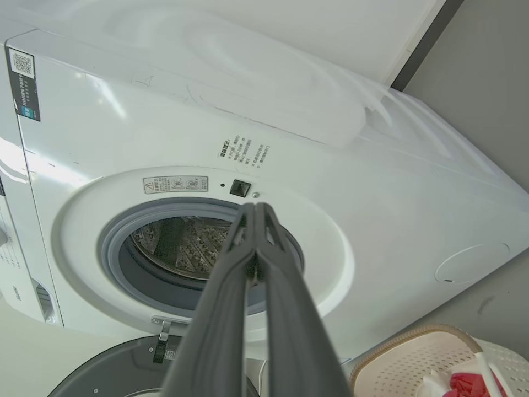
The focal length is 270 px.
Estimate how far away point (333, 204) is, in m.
0.339
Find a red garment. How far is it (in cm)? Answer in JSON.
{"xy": [460, 382], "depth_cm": 44.5}
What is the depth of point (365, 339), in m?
0.622
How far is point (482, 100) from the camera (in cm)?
57.7
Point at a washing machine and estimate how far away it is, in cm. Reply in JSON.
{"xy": [130, 117], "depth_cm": 26.6}
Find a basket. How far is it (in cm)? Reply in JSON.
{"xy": [436, 348], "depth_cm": 44.1}
